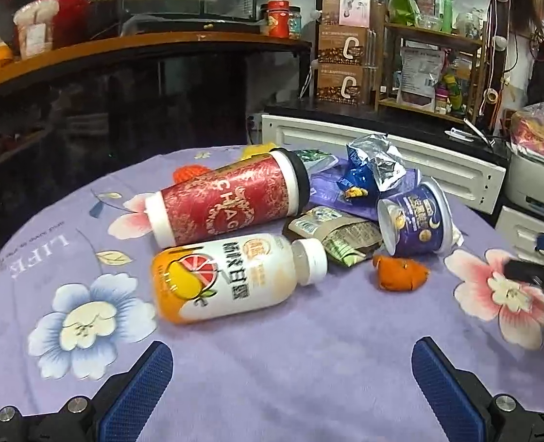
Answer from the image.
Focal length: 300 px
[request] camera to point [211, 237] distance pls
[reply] approx. 13.1 in
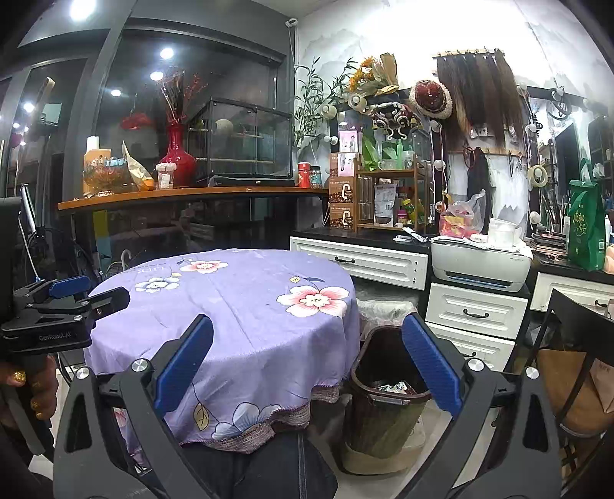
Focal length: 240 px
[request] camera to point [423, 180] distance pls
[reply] approx. 43.2 in
